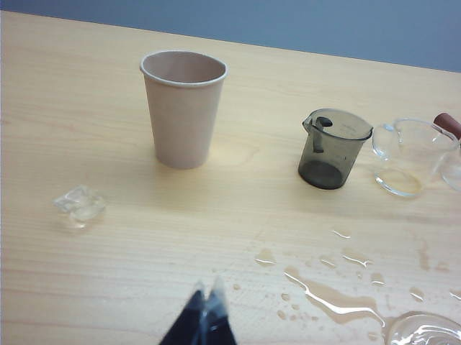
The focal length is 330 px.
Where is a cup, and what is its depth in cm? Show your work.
Location: (178, 133)
Edge pixels: (161, 161), (188, 51)
Apparent size = √((188 − 161)² + (161 − 51)²) = 113 px
Real size ≈ 10.9 cm
Depth = focal length × real size ÷ apparent size = 330 × 10.9 ÷ 113 = 31.8 cm
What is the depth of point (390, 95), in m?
0.541
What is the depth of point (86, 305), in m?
0.203
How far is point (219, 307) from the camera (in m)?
0.213
